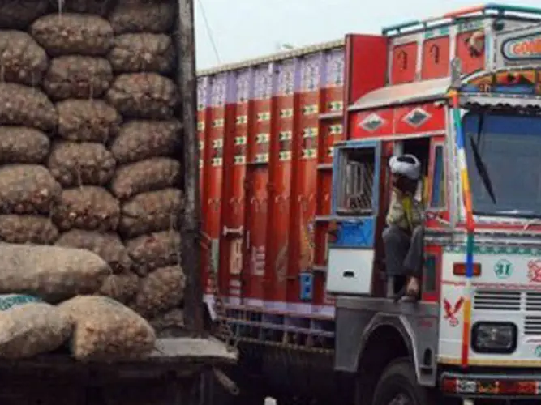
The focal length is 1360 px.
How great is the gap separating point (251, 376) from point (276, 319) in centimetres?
123

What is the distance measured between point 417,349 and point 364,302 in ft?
2.73

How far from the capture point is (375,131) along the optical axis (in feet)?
31.7

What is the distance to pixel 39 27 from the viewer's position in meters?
7.18

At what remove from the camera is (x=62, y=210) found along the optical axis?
710 cm

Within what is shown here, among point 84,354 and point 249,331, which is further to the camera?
point 249,331

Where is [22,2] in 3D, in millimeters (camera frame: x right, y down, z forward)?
(-1317, -1061, 7184)

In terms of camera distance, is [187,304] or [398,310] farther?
[398,310]

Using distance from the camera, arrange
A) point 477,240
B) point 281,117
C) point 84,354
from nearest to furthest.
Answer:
point 84,354 < point 477,240 < point 281,117

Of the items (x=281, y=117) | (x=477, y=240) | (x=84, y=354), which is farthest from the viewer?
(x=281, y=117)

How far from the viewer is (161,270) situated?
289 inches

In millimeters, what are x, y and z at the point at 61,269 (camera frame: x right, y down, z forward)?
(-1028, 329, 6651)

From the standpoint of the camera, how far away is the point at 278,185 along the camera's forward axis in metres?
11.5

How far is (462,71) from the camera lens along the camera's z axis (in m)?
9.30

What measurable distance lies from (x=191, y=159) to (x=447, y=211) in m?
1.96

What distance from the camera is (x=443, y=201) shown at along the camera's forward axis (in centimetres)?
863

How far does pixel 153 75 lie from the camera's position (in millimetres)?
7452

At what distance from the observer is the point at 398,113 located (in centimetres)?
938

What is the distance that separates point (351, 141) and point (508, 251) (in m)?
1.72

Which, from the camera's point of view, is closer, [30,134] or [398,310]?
[30,134]

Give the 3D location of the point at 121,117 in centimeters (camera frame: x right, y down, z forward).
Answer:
(-81, -46, 736)

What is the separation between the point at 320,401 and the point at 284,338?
62 centimetres

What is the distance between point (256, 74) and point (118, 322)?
19.9 feet
